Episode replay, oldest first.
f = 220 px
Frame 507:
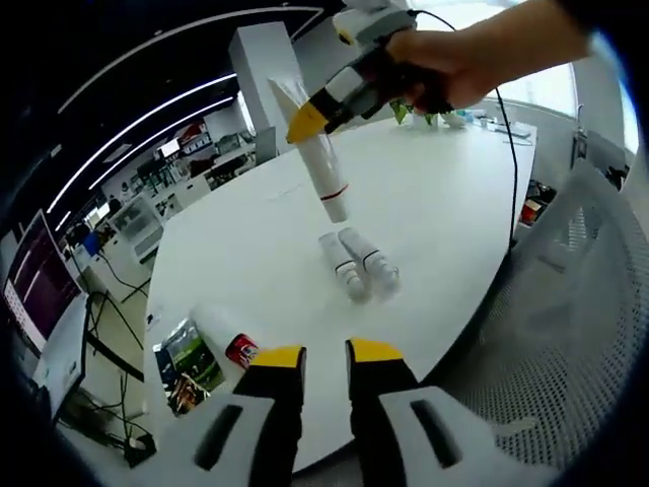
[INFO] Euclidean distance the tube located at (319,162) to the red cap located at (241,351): 223 millimeters.
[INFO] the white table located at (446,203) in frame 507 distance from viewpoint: 375 millimeters.
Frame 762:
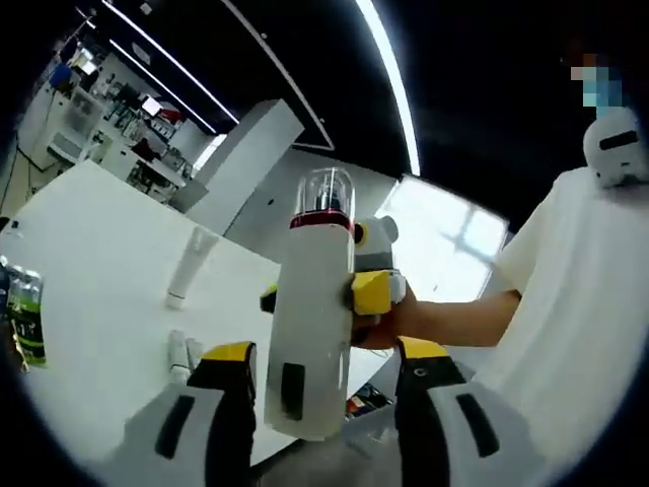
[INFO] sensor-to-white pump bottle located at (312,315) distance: 101 millimeters.
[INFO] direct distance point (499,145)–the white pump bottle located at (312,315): 2413 millimeters.
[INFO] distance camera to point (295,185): 3588 millimeters.
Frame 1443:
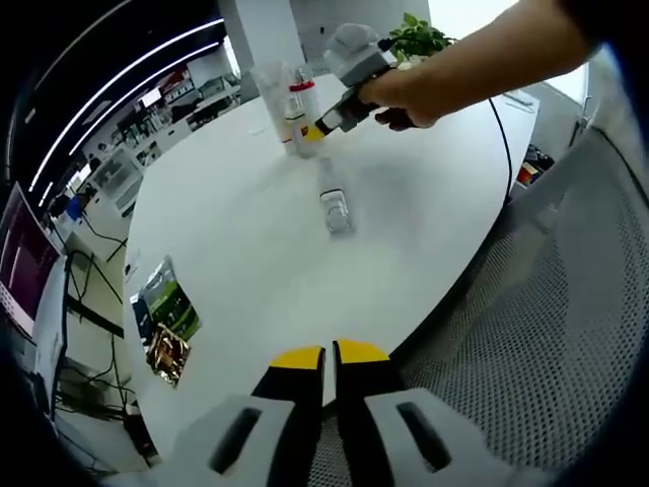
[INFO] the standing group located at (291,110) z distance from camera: 292 millimeters.
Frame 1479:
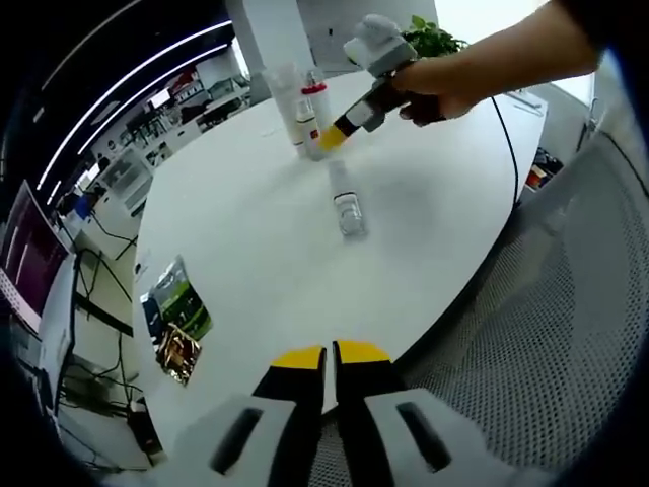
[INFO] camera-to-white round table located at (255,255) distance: 259 millimeters.
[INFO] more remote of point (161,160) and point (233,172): Point (161,160).
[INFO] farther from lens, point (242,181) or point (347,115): Point (242,181).
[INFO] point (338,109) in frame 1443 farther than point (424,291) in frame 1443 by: 45 millimeters.
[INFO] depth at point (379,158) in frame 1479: 332 millimeters.
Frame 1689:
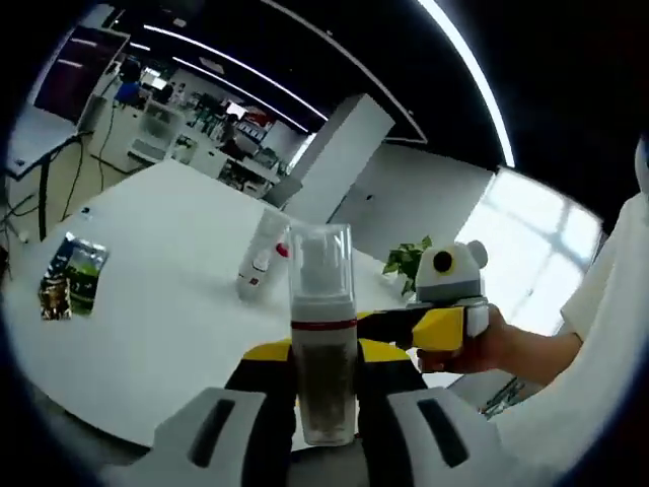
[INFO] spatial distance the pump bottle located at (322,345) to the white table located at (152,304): 316 millimeters.
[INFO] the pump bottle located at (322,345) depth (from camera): 82 millimeters.
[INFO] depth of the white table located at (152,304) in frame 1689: 238 millimeters.
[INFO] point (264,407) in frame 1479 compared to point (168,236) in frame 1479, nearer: Point (264,407) in frame 1479.
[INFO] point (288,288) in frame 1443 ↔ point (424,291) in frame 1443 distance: 134 millimeters.
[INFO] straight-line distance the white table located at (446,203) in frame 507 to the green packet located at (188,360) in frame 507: 530 millimeters.
